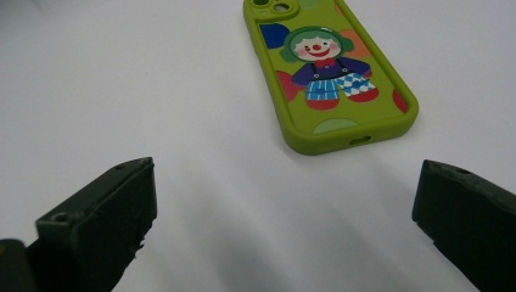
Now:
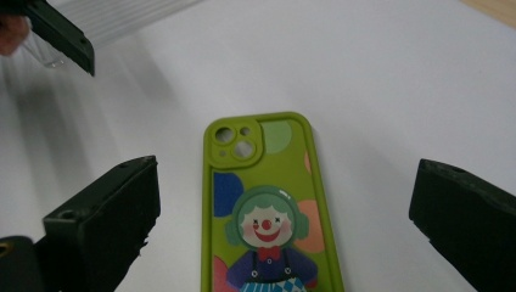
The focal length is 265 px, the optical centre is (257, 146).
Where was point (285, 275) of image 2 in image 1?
[343, 72]
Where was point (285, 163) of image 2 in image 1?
[320, 12]
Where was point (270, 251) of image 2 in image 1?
[326, 61]
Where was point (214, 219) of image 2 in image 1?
[269, 50]
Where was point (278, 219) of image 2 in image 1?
[325, 43]
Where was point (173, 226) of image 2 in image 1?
[228, 70]
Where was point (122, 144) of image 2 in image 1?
[163, 27]
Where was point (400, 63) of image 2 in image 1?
out of view
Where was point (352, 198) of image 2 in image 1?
[381, 35]
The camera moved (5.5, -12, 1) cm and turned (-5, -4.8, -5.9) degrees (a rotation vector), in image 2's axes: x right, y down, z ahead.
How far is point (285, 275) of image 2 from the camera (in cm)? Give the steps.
Match in image 1: (343, 72)
Lens distortion: small
Without the rotation = (343, 72) rotated by (5, 4.8, 5.9) degrees = (380, 55)
Parallax in y = 55 − 275 = -220 px
Pixels from centre = 55 − 146 = -91 px
Depth = (focal length × move down − pixels from centre × move ahead) / parallax = (265 × (-12) − (-91) × 1) / (-220) = (-3180 − (-91)) / (-220) = -3089 / (-220) = 14.0 cm
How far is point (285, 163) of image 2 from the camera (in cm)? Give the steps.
Match in image 1: (320, 12)
Lens distortion: small
Without the rotation = (320, 12) rotated by (5, 4.8, 5.9) degrees = (364, -13)
Parallax in y = -13 − 163 = -176 px
Pixels from centre = -13 − 146 = -159 px
Depth = (focal length × move down − pixels from centre × move ahead) / parallax = (265 × (-12) − (-159) × 1) / (-176) = (-3180 − (-159)) / (-176) = -3021 / (-176) = 17.2 cm
